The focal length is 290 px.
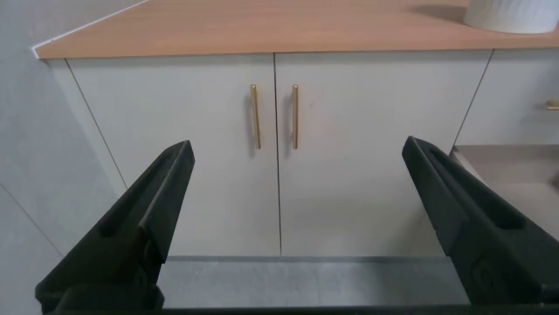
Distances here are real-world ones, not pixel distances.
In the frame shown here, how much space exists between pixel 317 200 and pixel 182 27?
1.725 ft

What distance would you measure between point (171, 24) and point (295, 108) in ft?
1.177

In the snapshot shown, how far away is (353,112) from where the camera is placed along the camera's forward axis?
59.2cm

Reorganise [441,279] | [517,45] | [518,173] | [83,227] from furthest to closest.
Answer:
1. [441,279]
2. [518,173]
3. [83,227]
4. [517,45]

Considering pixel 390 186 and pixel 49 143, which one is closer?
pixel 49 143

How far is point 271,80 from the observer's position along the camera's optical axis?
55.0cm

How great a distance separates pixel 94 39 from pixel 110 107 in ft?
0.433

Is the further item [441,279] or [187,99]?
[441,279]

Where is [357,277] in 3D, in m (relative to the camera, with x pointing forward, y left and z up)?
(0.964, -0.267, -0.393)

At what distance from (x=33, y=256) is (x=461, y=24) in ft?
3.093

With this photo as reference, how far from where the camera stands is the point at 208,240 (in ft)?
2.869

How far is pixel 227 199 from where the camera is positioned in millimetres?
762

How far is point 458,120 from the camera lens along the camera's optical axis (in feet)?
1.971

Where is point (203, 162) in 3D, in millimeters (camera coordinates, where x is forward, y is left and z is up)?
(682, 179, -1)

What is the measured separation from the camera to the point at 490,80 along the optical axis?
0.548 metres

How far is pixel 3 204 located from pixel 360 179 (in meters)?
0.706

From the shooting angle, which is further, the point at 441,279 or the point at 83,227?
the point at 441,279

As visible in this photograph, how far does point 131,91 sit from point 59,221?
306mm

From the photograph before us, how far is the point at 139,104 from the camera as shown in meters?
0.589

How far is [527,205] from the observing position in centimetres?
74.7

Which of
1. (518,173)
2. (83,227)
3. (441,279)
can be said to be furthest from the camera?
(441,279)

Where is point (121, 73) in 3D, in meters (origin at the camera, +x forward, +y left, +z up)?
(0.548, 0.304, 0.171)

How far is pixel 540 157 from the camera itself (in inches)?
28.70
